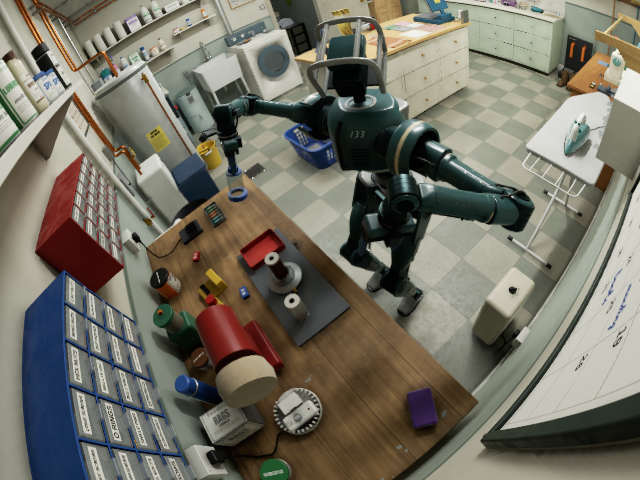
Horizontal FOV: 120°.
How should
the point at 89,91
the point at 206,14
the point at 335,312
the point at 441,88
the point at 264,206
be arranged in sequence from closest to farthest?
1. the point at 335,312
2. the point at 264,206
3. the point at 89,91
4. the point at 441,88
5. the point at 206,14

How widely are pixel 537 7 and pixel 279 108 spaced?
426.9 cm

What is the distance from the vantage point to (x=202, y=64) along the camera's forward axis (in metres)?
3.75

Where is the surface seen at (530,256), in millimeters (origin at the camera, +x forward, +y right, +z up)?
(1710, 1412, -111)

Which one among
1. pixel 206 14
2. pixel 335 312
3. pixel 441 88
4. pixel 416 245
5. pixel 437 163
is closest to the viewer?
pixel 437 163

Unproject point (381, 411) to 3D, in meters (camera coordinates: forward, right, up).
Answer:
(0.703, 0.161, -0.450)

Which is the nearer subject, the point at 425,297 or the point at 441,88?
the point at 425,297

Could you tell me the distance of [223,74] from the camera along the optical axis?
3.57 meters

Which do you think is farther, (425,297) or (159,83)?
(159,83)

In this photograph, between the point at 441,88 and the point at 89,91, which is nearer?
the point at 89,91

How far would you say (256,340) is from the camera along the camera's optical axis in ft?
2.86

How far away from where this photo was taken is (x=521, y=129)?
246.7cm

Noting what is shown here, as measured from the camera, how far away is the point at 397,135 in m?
0.76

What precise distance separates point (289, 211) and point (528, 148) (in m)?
1.87

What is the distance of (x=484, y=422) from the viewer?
17.62 inches

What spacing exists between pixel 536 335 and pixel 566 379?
2.669 feet

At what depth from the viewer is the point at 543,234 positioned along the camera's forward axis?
1.77 meters

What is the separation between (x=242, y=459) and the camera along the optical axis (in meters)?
0.69

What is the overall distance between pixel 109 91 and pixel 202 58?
8.186ft

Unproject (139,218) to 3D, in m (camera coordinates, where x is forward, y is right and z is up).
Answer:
(1.588, -1.068, 0.127)

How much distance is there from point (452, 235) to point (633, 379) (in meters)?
2.05

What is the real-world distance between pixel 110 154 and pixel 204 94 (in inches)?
120.52

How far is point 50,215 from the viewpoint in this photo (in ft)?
1.88
